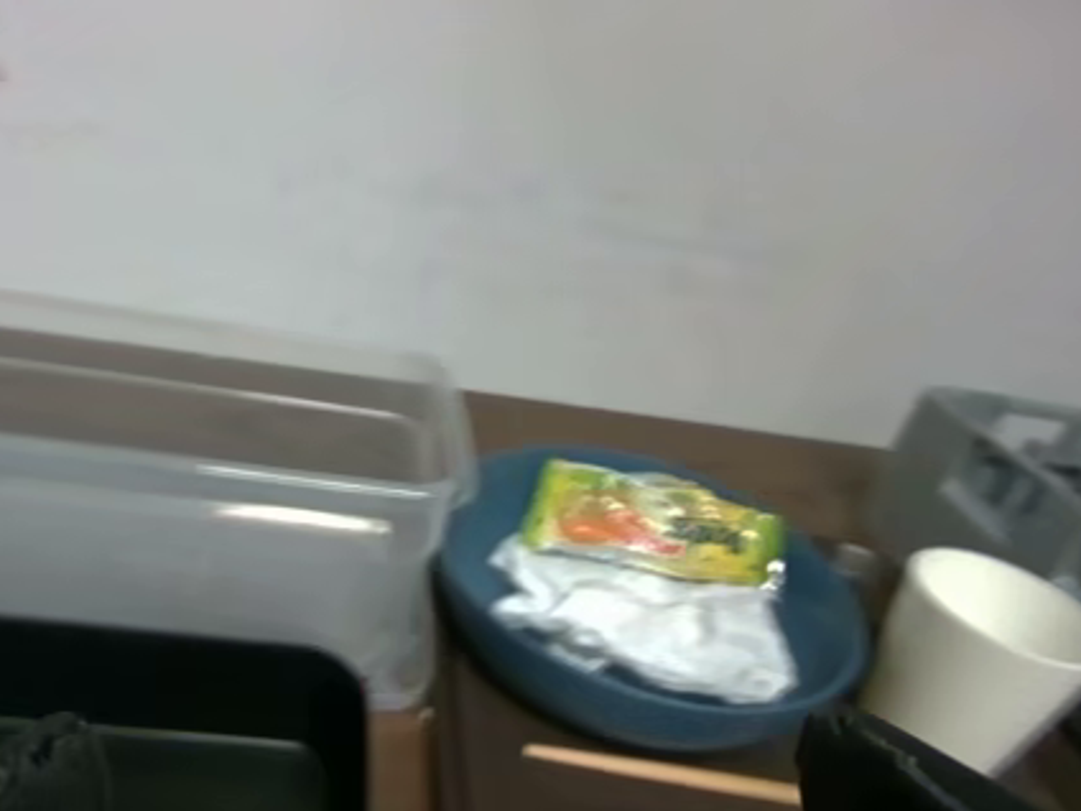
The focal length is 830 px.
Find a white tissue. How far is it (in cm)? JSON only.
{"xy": [692, 633], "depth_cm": 38.5}
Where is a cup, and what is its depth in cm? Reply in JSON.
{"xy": [993, 649], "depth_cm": 31.8}
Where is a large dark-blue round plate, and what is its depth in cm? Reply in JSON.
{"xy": [653, 717], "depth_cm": 31.4}
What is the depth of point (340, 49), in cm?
53.3
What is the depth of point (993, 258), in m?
0.636
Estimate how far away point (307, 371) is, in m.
0.405
